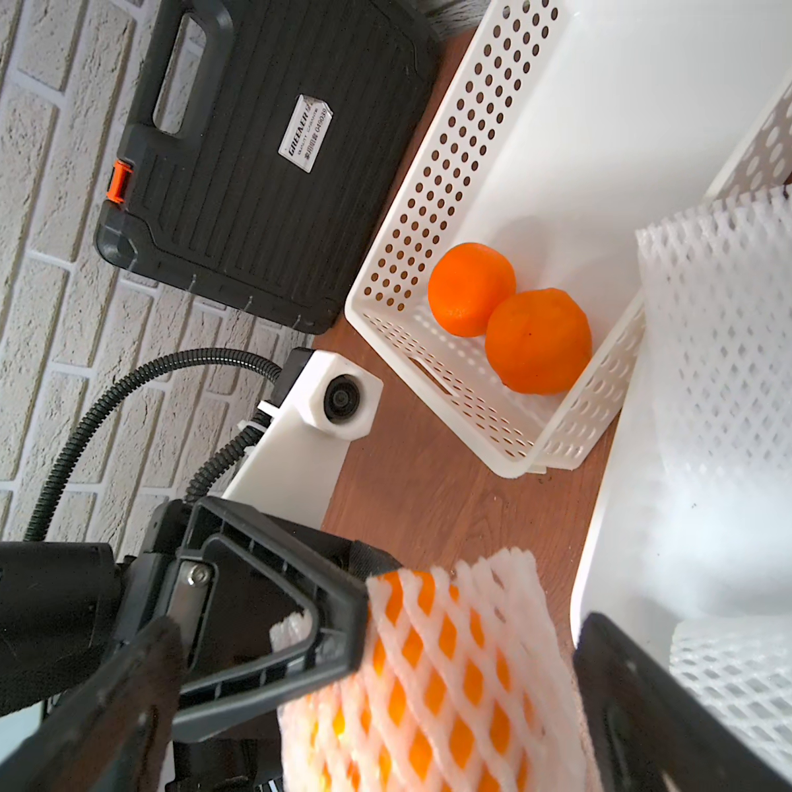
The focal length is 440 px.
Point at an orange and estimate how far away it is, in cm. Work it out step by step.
Location: (540, 331)
Opposite edges: (486, 341), (591, 341)
Apparent size = 591 - 486 = 105 px
Actual size ≈ 7.0 cm
Depth = focal length * actual size / apparent size = 440 * 7.0 / 105 = 29.3 cm
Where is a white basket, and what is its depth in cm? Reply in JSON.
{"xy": [602, 103], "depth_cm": 36.0}
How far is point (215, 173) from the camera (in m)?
0.454
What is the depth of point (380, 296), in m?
0.461
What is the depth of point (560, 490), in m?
0.331
